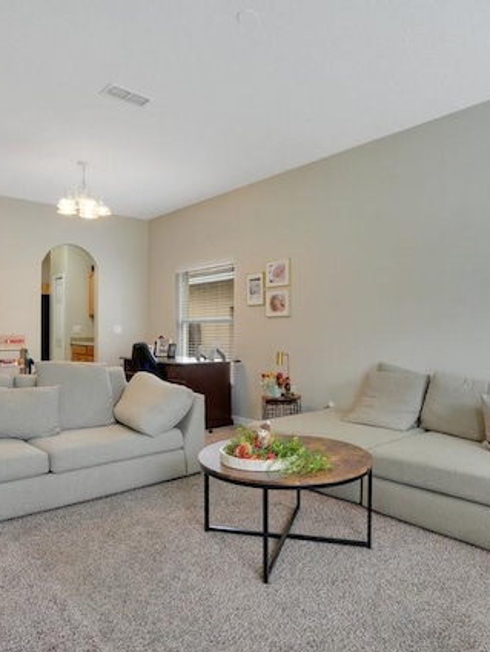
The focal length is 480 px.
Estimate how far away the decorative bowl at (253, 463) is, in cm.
233.4
